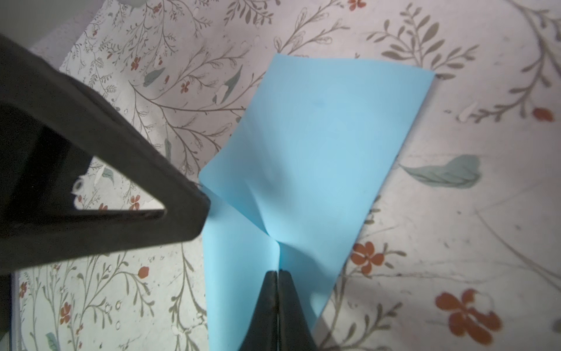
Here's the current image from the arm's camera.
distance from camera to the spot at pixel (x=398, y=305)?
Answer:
7.9 cm, roughly.
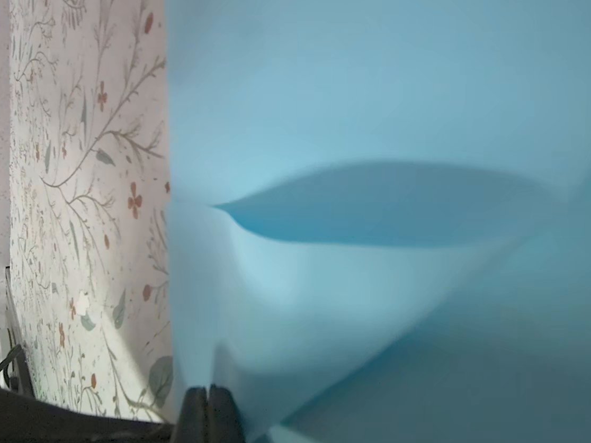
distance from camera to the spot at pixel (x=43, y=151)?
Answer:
26.8 cm, roughly.
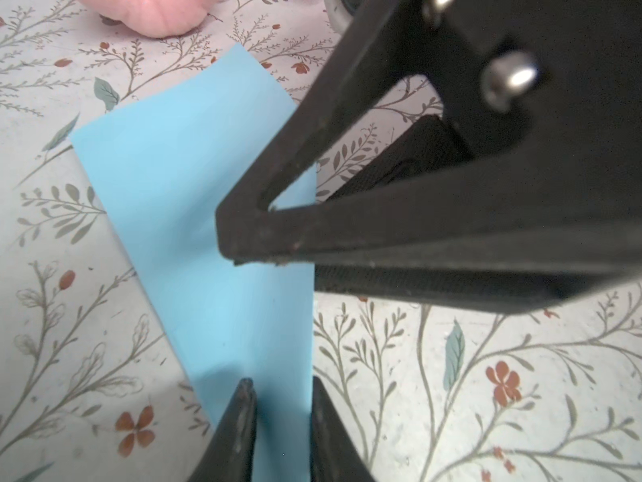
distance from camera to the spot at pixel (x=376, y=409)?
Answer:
10.9 cm, roughly.
